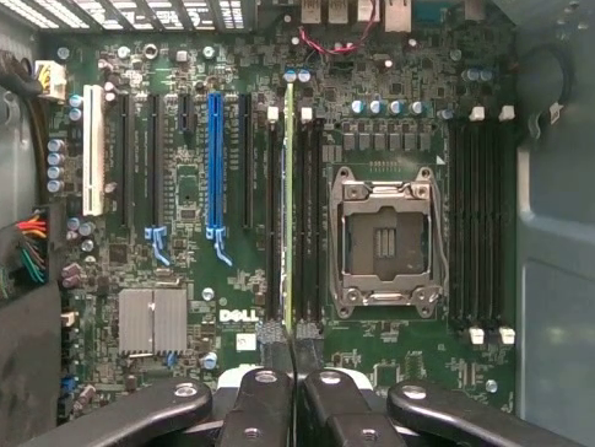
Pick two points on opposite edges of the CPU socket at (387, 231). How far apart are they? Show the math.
Actual size: about 8.3 cm
Opposite edges: (387, 182), (387, 305)
Size in pixels = 305 - 182 = 123 px
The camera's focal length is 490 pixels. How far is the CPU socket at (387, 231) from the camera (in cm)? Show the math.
Depth = focal length * actual size / size in pixels = 490 * 8.3 / 123 = 33.1 cm
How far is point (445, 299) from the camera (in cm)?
33.0
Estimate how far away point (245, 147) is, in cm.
32.7
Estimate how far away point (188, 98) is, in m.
0.32
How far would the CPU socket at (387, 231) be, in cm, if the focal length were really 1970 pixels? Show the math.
Depth = focal length * actual size / size in pixels = 1970 * 8.3 / 123 = 132.9 cm
